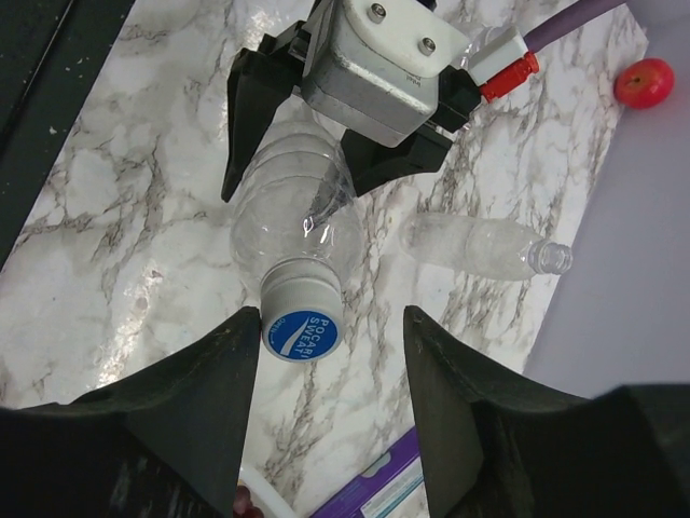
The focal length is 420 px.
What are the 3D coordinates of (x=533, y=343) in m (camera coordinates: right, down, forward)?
(0.314, 0.140, 0.714)

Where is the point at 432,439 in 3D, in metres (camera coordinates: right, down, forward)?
(0.020, 0.042, 0.100)

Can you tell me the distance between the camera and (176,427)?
79 millimetres

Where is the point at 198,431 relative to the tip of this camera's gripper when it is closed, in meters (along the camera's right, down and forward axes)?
(-0.026, 0.017, -0.059)

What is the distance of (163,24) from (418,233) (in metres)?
0.34

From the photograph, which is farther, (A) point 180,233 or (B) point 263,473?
(B) point 263,473

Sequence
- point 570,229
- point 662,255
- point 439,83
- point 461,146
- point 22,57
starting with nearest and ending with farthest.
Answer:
1. point 439,83
2. point 22,57
3. point 461,146
4. point 662,255
5. point 570,229

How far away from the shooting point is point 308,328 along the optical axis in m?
0.15

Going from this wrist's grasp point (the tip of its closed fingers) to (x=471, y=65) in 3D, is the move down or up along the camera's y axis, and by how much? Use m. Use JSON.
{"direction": "up", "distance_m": 0.085}

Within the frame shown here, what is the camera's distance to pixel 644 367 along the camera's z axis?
0.58 meters

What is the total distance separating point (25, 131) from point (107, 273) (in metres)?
0.13

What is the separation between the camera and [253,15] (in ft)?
1.34

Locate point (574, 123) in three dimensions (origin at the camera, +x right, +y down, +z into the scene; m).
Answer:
(0.368, -0.224, 0.683)

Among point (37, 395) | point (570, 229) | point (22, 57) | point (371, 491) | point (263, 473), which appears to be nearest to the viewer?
point (22, 57)

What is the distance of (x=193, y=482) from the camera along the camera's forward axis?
8.6cm

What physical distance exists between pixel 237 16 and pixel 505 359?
60.1cm

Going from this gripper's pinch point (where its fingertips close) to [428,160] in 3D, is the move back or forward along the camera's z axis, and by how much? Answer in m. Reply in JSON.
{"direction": "forward", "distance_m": 0.061}

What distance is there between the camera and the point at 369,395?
548mm

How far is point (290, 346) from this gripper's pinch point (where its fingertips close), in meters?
0.02

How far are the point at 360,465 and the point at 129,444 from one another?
55.6cm

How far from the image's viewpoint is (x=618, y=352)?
613mm

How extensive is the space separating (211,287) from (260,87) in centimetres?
28.3

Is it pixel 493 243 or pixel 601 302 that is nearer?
pixel 493 243

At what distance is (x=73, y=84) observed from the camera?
0.35m

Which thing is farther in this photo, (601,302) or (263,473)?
(601,302)

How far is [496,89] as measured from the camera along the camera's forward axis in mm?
140

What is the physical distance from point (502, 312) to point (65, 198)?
1.923 ft
